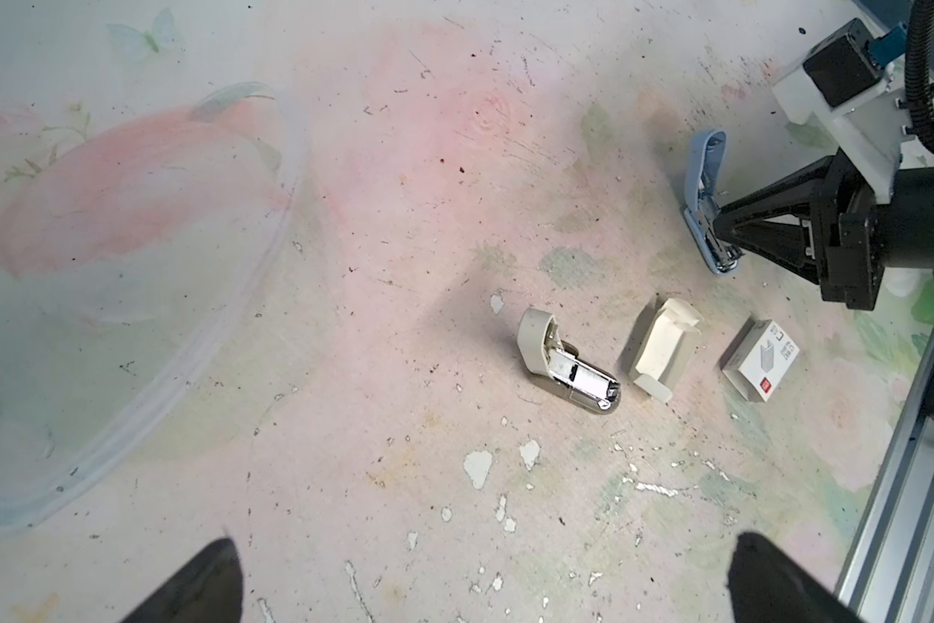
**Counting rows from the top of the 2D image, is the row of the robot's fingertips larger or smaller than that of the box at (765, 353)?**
Larger

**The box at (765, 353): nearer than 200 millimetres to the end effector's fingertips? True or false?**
False

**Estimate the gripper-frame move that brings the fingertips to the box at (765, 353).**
Right by 216 millimetres, down by 133 millimetres and forward by 244 millimetres

